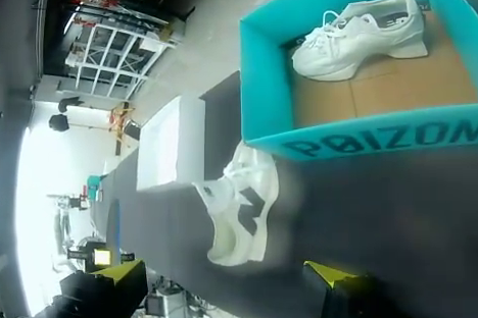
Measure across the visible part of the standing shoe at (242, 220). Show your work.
True size: about 23.1 cm
Edge pixels: (232, 159), (250, 261)
Apparent size = sqrt((250 - 232)^2 + (261 - 159)^2) = 104 px
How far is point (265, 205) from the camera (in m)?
0.456
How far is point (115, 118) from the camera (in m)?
4.297
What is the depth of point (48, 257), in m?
2.857
